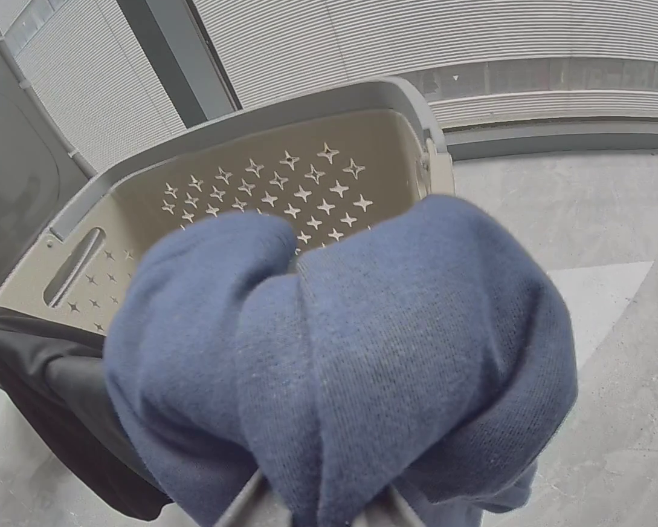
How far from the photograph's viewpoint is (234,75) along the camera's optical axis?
717 mm

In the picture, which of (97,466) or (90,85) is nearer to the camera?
(97,466)

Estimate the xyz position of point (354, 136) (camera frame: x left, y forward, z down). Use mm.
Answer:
(-23, 261, -109)

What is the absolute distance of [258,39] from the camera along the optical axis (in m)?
0.647

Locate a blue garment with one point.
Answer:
(347, 350)

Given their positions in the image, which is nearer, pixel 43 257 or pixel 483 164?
pixel 43 257

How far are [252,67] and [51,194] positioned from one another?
1.791ft

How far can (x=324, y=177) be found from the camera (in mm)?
300

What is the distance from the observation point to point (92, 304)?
0.303m

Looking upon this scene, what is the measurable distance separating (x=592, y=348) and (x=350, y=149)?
0.421 metres

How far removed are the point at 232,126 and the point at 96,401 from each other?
254 mm

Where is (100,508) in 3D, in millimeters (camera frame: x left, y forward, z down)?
(386, 360, 415)

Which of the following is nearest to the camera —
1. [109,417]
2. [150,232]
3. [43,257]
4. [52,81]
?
[109,417]

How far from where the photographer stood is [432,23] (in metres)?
0.585

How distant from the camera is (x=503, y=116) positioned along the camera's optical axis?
2.332 feet

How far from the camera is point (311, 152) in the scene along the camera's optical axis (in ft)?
0.931

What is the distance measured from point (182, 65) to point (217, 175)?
454 millimetres

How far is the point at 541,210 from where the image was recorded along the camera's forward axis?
55.8cm
